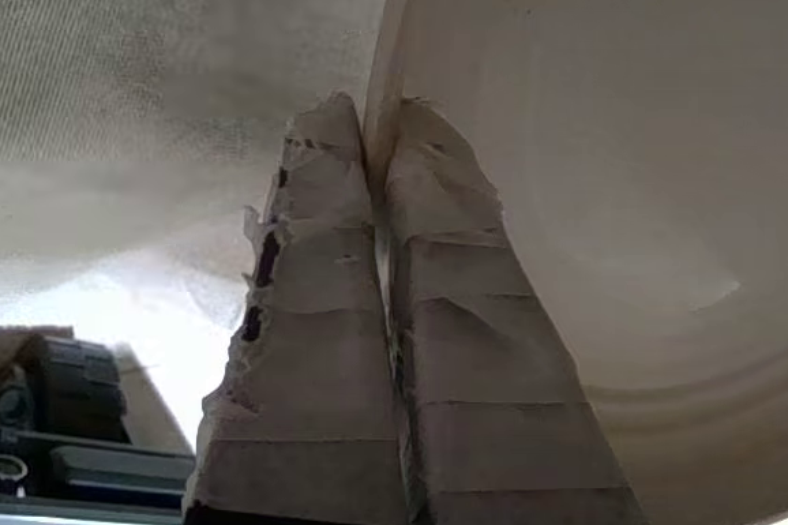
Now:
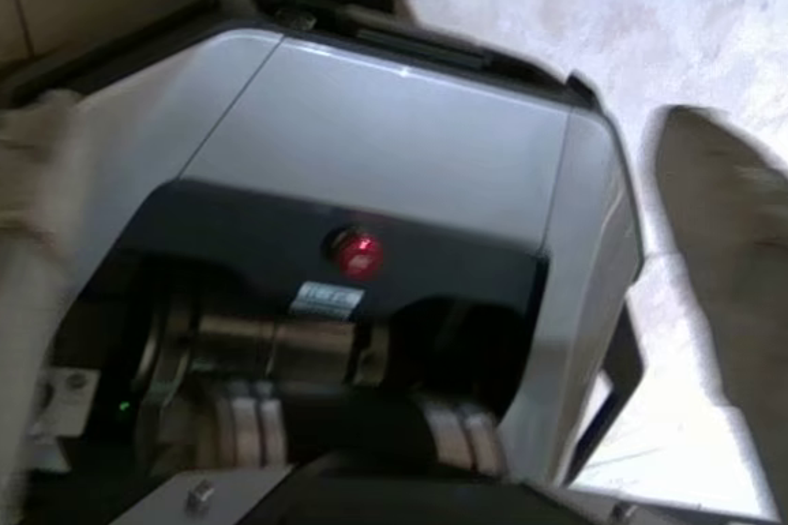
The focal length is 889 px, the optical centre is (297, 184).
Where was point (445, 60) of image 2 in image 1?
[159, 500]
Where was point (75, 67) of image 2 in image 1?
out of view
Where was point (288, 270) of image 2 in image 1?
out of view
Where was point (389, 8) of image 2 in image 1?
[113, 417]
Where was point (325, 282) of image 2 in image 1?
out of view
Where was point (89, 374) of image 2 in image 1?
out of view
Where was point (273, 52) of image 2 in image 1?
out of view
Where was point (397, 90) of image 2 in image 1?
out of view
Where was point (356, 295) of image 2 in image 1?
out of view
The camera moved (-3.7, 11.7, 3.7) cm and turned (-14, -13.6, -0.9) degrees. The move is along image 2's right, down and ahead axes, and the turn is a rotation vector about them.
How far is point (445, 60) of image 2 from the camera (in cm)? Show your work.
In image 1: (159, 500)
Lens distortion: small
With the camera's turn undone = (159, 500) rotated by (14, 13.6, 0.9) degrees = (371, 268)
Disparity in y = 268 - 60 = 208 px
Pixels from centre = 268 - 184 = 84 px
Depth = (focal length * move down - pixels from centre * move ahead) / disparity = (889 * 11.7 - 84 * 3.7) / 208 = (10401.3 - 310.8) / 208 = 10090.5 / 208 = 48.5 cm
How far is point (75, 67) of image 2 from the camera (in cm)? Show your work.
In image 1: out of view, so can't triangulate
Estimated depth ≈ 45.6 cm
